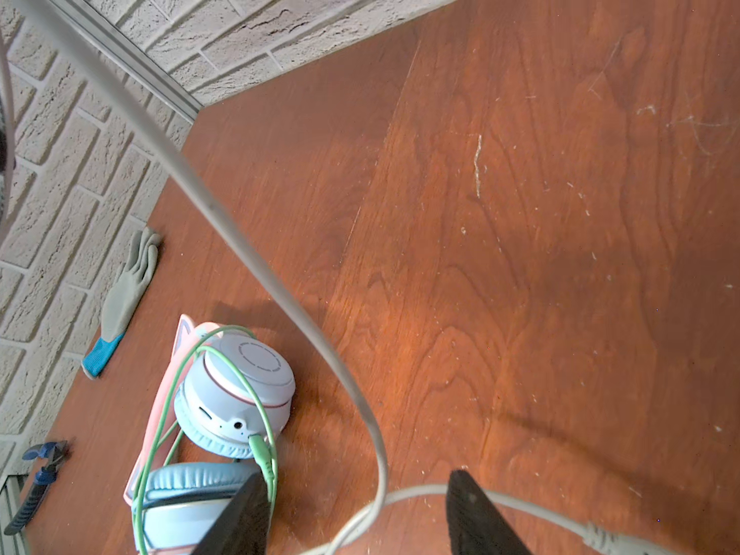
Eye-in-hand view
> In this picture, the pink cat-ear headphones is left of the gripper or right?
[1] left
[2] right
[1] left
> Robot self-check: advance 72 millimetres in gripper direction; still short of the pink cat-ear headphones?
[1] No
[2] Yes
[2] Yes
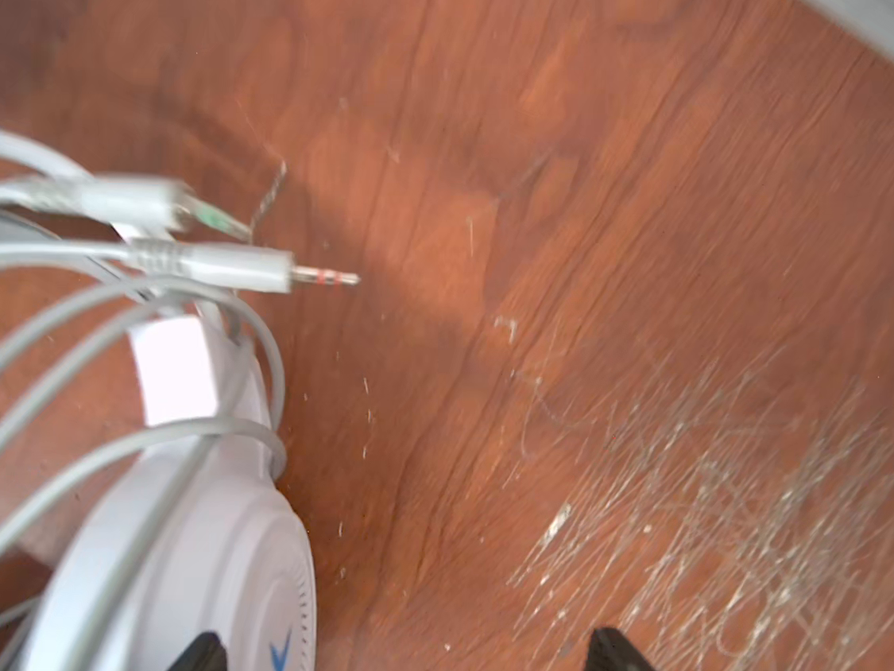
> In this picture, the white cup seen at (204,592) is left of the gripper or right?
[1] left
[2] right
[1] left
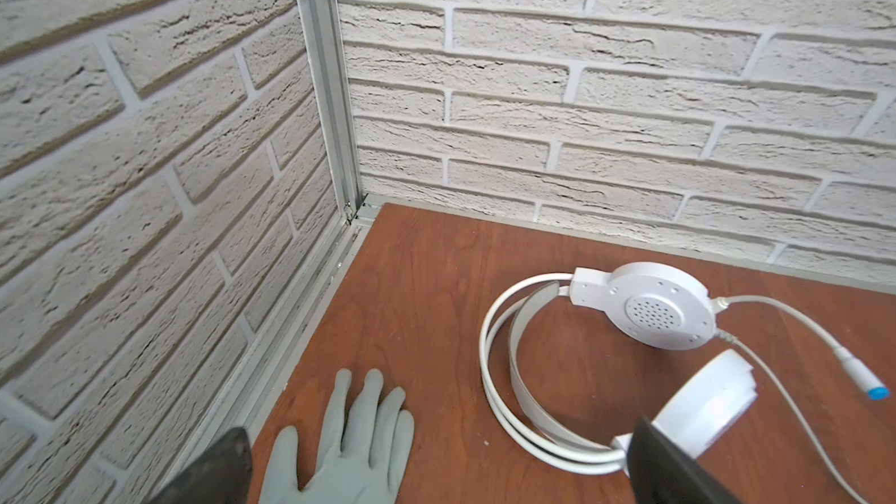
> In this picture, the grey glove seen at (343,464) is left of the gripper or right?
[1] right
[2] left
[2] left
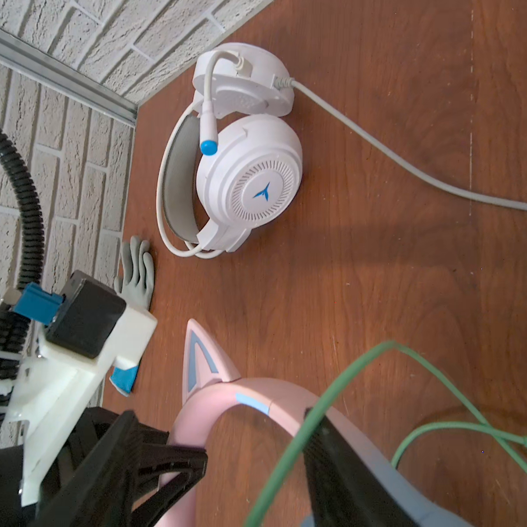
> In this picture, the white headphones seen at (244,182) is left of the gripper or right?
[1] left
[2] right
[2] right
